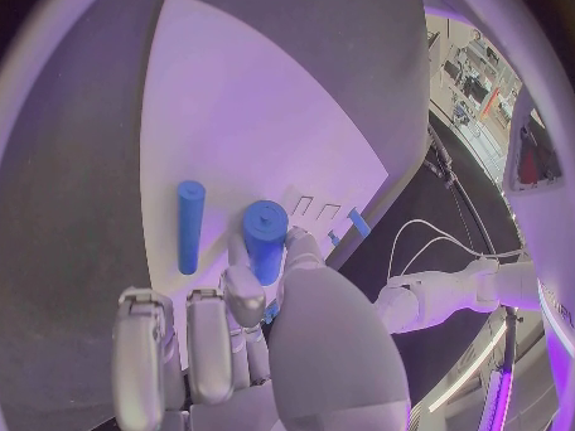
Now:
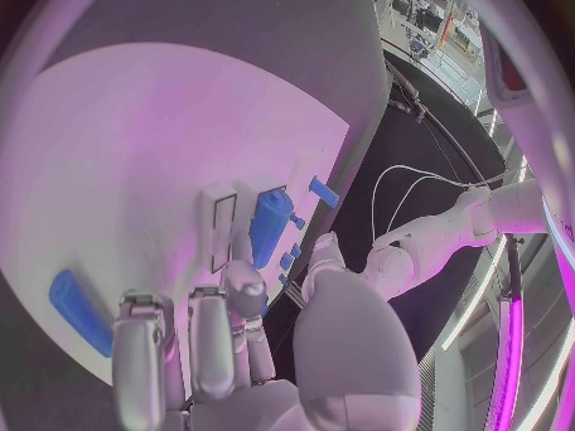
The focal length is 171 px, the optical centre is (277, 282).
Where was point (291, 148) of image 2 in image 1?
[347, 180]
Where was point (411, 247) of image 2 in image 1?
[420, 293]
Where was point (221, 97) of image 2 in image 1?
[325, 131]
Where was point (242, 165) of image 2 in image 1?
[318, 180]
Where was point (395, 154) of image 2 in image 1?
[420, 210]
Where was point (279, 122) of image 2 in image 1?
[346, 159]
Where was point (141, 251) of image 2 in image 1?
[245, 206]
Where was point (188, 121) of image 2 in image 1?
[305, 138]
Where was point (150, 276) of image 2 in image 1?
[239, 229]
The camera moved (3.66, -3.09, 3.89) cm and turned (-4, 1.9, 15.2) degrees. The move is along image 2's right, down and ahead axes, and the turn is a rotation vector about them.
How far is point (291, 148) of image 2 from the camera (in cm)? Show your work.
Match in image 1: (347, 180)
Lens distortion: too large to triangulate
Estimated depth ≈ 14.7 cm
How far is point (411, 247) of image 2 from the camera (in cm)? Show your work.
Match in image 1: (420, 293)
Lens distortion: too large to triangulate
Estimated depth ≈ 29.0 cm
